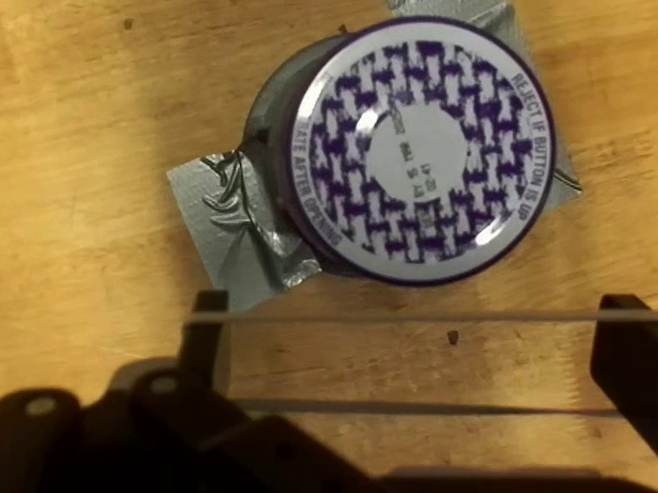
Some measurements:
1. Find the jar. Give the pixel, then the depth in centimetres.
(423, 151), 17 cm
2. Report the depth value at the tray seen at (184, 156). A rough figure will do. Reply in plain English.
I can't find the tray in this picture.
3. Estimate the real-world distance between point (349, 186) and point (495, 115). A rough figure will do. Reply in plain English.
Around 4 cm.
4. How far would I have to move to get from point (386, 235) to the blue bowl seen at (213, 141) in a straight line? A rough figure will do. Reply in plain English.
I don't see any blue bowl in this image.
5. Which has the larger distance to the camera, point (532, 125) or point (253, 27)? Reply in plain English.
Point (253, 27) is the more distant one.
